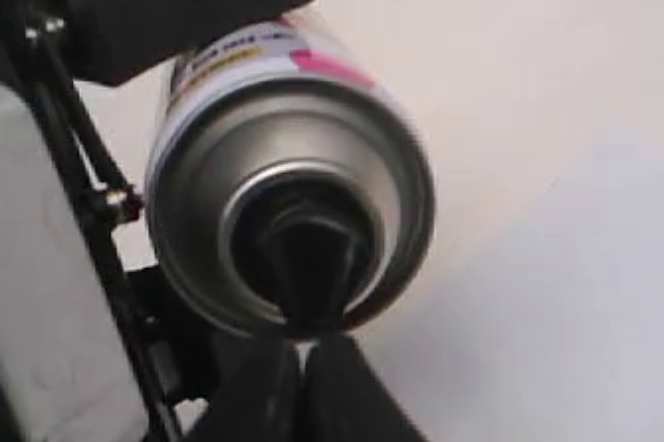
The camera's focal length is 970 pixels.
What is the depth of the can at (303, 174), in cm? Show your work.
Physical size: about 5.4 cm
Opposite edges: (154, 246), (409, 124)
Size in the image = sqrt((409 - 154)^2 + (246 - 124)^2) = 283 px
Distance = focal length * physical size / size in the image = 970 * 5.4 / 283 = 18.5 cm
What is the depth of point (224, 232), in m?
0.175
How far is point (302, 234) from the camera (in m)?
0.163
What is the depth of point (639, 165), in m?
0.358
